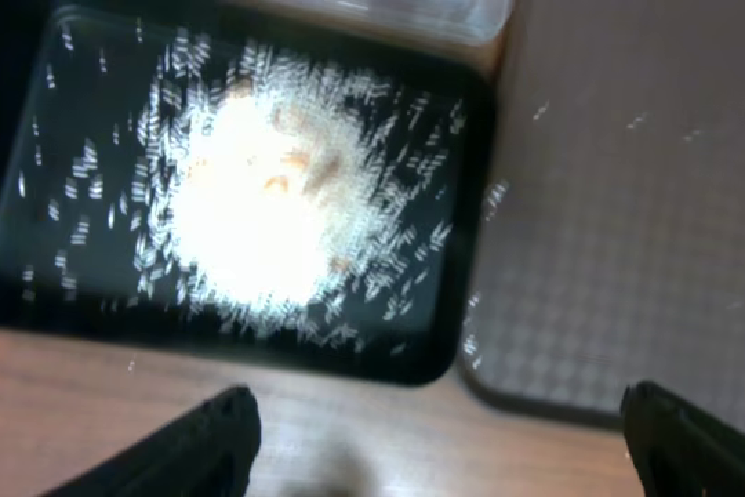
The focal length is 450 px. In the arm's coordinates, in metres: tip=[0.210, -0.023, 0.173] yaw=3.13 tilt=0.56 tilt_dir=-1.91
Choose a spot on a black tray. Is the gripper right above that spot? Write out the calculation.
Black tray: pixel (402, 352)
Where the gripper would land: (378, 324)
Offset right in the picture ≈ 0.014 m
Offset up in the picture ≈ -0.018 m
Picture right, in the arm's axes = (cos(yaw), sin(yaw)) = (cos(3.13), sin(3.13)) = (-1.000, 0.012)
Picture up, in the arm's axes = (-sin(yaw), cos(yaw)) = (-0.012, -1.000)
Move = offset right × picture right + offset up × picture up = 0.014 × (-1.000, 0.012) + (-0.018) × (-0.012, -1.000) = (-0.014, 0.018) m
New position = tip + move = (0.210, -0.023) + (-0.014, 0.018) = (0.196, -0.005) m
Length of the move = √((-0.014)² + 0.018²) = 0.023 m
Lined up (within 0.02 m)? 0.023 ≥ 0.02, so no
